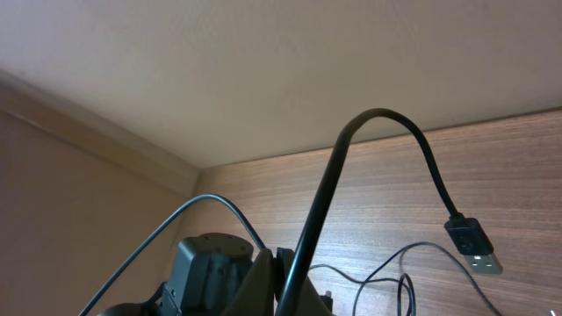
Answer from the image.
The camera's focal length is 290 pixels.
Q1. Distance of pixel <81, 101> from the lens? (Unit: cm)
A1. about 76.8 centimeters

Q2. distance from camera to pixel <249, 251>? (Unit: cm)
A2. about 27.2 centimeters

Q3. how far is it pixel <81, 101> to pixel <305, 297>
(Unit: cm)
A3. about 90.8 centimeters

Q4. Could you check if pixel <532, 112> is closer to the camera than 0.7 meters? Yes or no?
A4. yes

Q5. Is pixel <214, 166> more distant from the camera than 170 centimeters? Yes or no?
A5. no

